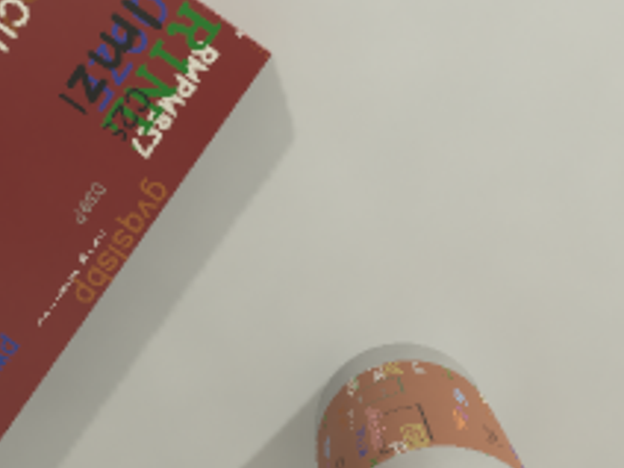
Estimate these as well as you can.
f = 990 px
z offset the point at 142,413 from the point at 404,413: 0.051 metres.
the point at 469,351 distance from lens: 0.275 metres.
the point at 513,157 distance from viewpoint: 0.265 metres.
